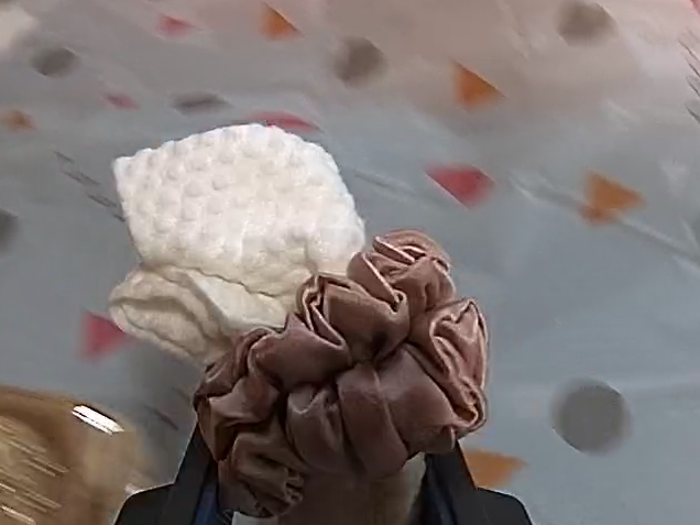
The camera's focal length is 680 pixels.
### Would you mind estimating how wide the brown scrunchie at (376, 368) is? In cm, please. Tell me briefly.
3.0 cm or so.

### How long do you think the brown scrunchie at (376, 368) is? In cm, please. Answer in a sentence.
It's 4.7 cm long.

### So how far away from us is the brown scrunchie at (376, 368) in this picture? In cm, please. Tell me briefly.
About 9.8 cm.

